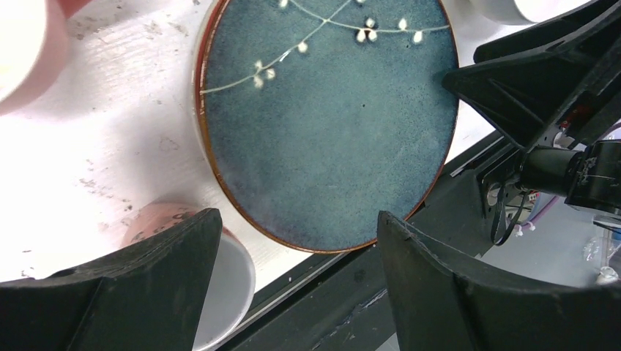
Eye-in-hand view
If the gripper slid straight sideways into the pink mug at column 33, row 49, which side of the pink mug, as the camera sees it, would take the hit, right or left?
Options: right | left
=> right
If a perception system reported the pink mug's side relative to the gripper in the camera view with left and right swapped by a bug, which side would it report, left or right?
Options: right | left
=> right
